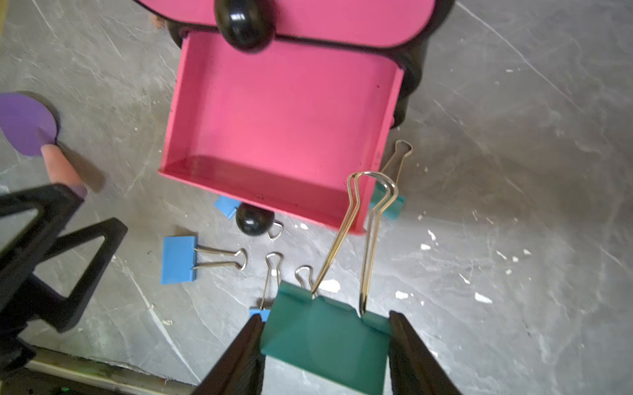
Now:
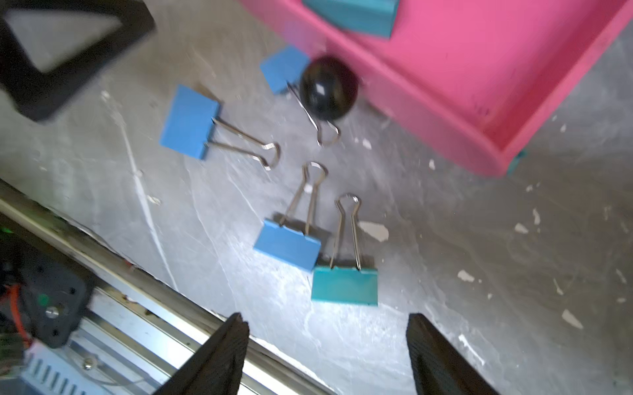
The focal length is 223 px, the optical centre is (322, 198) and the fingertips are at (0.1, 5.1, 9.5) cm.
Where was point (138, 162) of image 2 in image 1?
[149, 298]
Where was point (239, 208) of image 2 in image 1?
[230, 305]
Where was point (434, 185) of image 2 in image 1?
[358, 238]
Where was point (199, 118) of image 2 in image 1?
[184, 253]
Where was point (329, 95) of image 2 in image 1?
[257, 222]
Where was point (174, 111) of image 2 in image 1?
[165, 254]
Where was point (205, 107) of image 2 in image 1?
[186, 243]
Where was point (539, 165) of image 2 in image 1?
[420, 198]
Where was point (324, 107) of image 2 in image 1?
[256, 229]
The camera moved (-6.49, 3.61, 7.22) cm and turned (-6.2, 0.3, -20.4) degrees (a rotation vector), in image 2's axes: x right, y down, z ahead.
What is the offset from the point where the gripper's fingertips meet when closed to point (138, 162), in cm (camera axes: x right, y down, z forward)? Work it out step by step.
Same point in image 1: (149, 298)
Lens distortion: small, but non-square pixels can throw off triangulation
Estimated depth ≈ 21.3 cm
Right of the camera ≈ -17.6 cm
Down from the camera ≈ -3.2 cm
Offset = (right, down, depth) − fingertips = (-17.6, -3.2, 21.3) − (0.1, 5.1, 9.5) = (-17.7, -8.3, 11.8) cm
Would the fingertips close on that exact spot? no
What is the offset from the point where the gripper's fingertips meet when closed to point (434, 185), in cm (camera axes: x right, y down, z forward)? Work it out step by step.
Same point in image 1: (358, 238)
Lens distortion: small
With the camera's turn undone = (358, 238) rotated by (6.2, -0.3, 20.4) degrees = (345, 224)
Disparity in x = 345 − 434 = -89 px
Pixels from centre = 345 − 322 = 23 px
Depth = (focal length × move right − pixels from centre × move ahead) ÷ disparity = (223 × (-6.49) − 23 × 7.22) ÷ (-89) = (-1447.27 − 166.06) ÷ (-89) = -1613.33 ÷ (-89) = 18.1 cm
Right of the camera ≈ 9.1 cm
Down from the camera ≈ -0.9 cm
Offset = (right, down, depth) − fingertips = (9.1, -0.9, 18.1) − (0.1, 5.1, 9.5) = (9.0, -6.0, 8.6) cm
Would the fingertips close on that exact spot? no
